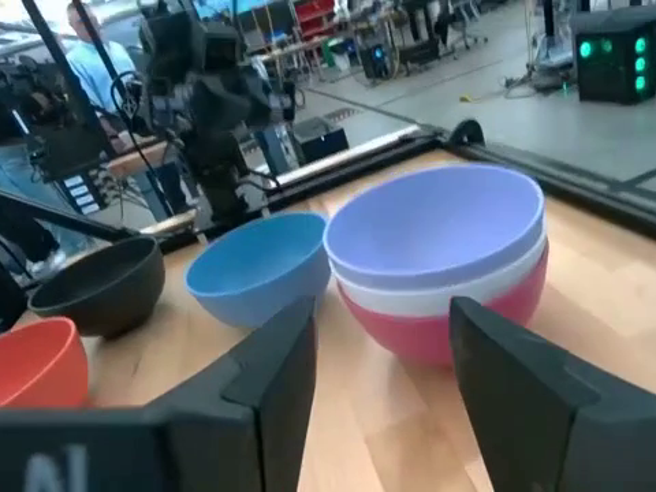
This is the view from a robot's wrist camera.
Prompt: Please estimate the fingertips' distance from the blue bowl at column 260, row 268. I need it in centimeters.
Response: 40.2 cm

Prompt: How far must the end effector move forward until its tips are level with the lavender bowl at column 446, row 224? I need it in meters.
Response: 0.256 m

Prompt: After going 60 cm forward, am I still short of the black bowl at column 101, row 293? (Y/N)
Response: N

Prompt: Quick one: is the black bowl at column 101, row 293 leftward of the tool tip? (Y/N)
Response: Y

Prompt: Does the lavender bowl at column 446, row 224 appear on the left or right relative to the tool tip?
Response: Right

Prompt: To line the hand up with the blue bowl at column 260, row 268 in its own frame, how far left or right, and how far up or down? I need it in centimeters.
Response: Left by 11.1 cm, down by 14.5 cm

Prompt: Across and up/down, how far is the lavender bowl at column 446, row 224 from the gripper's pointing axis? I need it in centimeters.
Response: Right by 7.2 cm, down by 5.9 cm

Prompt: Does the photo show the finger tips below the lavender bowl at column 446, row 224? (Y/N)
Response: Y

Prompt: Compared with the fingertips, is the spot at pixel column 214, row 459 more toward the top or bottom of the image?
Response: Bottom

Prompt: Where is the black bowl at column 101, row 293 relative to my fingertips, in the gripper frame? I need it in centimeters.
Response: Left by 27.0 cm, down by 15.4 cm, forward by 31.3 cm

